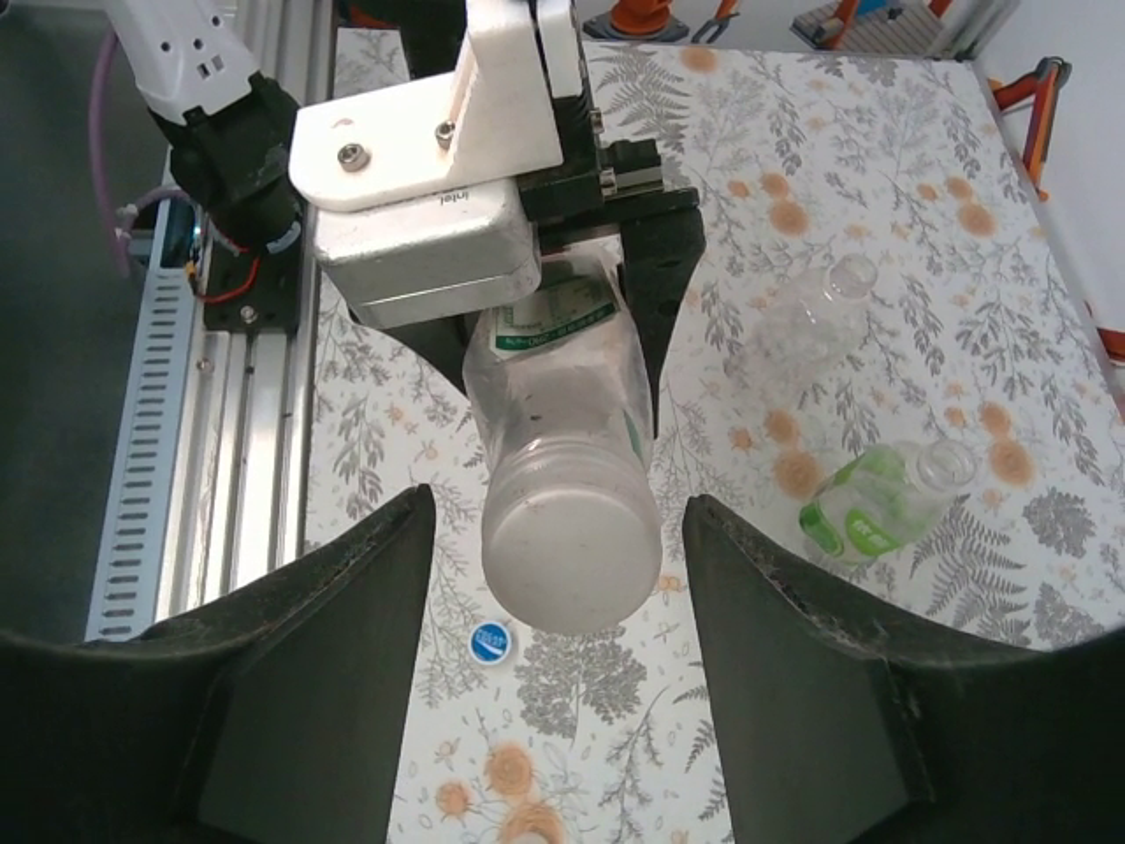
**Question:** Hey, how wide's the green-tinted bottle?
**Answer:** Roughly 0.061 m

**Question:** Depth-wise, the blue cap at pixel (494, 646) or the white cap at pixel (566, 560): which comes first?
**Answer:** The white cap

